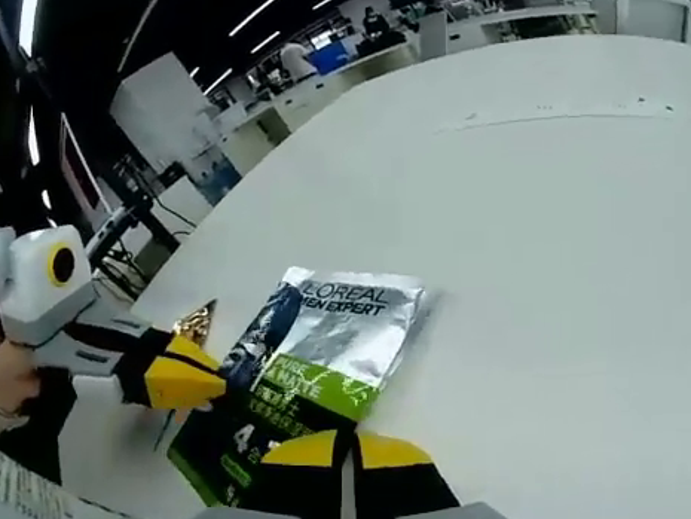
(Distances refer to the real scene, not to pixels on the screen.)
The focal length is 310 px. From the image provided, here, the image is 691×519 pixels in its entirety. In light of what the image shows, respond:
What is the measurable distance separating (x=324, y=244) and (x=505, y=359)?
165 mm

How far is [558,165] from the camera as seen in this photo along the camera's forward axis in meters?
0.175

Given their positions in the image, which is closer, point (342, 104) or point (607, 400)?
point (607, 400)

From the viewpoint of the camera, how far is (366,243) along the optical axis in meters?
0.217

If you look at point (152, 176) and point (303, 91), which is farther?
point (152, 176)

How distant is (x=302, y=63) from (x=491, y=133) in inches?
174.05

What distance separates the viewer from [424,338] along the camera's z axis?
13.8 centimetres

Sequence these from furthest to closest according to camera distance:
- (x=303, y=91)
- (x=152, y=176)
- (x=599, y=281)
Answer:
(x=152, y=176) → (x=303, y=91) → (x=599, y=281)

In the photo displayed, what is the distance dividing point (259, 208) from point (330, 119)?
333 mm

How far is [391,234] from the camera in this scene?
20.9 centimetres

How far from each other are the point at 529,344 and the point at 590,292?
0.127 ft

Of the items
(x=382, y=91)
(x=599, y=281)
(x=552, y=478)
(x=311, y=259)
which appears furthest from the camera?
(x=382, y=91)

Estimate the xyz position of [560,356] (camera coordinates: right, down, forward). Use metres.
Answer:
(0.083, 0.035, 0.096)

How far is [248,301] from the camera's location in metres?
0.242

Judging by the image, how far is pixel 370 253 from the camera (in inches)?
8.08

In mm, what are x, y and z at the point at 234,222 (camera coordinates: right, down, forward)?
(-157, -55, 424)

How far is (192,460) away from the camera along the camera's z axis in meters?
0.138

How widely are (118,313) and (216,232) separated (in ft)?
0.880

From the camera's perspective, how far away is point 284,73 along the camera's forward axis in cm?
386.4

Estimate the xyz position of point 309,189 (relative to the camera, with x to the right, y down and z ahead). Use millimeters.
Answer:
(-41, -81, 355)

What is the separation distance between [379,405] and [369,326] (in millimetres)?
39

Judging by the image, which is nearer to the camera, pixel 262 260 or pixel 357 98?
pixel 262 260

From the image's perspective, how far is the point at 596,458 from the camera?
2.44 inches
